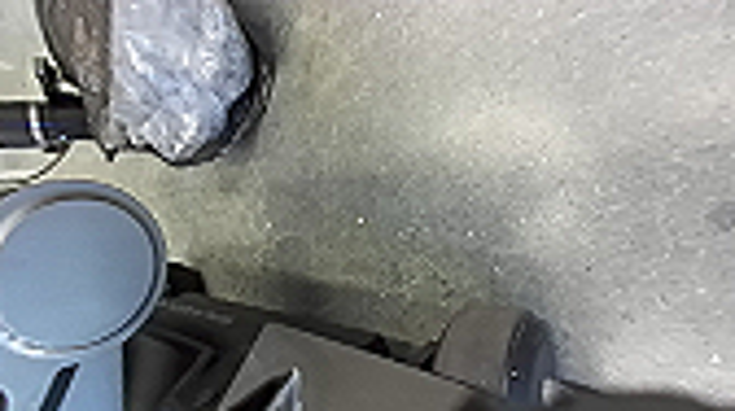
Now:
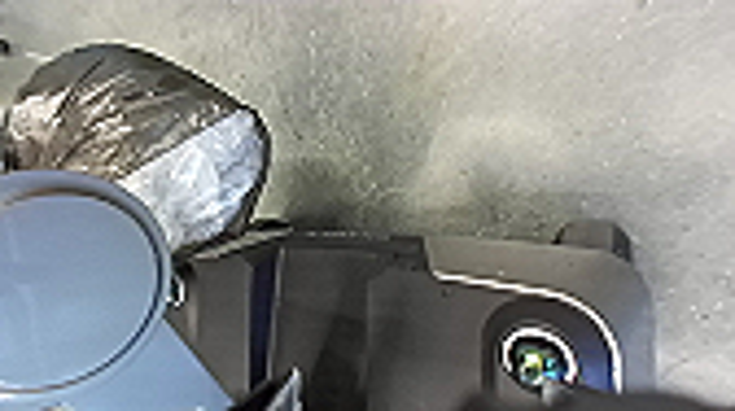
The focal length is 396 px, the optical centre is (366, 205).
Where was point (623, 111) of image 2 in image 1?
[543, 146]
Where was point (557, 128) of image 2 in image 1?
[463, 167]
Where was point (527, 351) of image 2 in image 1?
out of view
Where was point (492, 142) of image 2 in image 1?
[389, 180]
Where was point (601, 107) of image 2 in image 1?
[515, 139]
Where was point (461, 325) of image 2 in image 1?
out of view
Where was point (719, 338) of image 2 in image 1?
out of view
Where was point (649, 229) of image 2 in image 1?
[580, 313]
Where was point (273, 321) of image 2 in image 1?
out of view
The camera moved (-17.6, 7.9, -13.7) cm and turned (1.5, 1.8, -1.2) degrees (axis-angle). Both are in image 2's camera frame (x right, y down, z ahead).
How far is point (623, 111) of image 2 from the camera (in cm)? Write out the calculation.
Same point in image 1: (543, 146)
Lens distortion: small
With the camera's turn undone = (543, 146) rotated by (-1.5, -1.8, 1.2) degrees = (529, 161)
Disparity in x = 529 - 623 = -94 px
Pixels from centre = 529 - 366 = 163 px
Depth = (focal length * move right - pixels from centre * move ahead) / disparity = (396 * (-17.6) - 163 * (-13.7)) / (-94) = (-6969.6 - (-2233.1)) / (-94) = -4736.5 / (-94) = 50.4 cm
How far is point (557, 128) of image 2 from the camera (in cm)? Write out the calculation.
Same point in image 1: (463, 167)
Lens distortion: small
With the camera's turn undone = (463, 167) rotated by (-1.5, -1.8, 1.2) degrees = (450, 180)
Disparity in x = 450 - 557 = -107 px
Pixels from centre = 450 - 366 = 84 px
Depth = (focal length * move right - pixels from centre * move ahead) / disparity = (396 * (-17.6) - 84 * (-13.7)) / (-107) = (-6969.6 - (-1150.8)) / (-107) = -5818.8 / (-107) = 54.4 cm
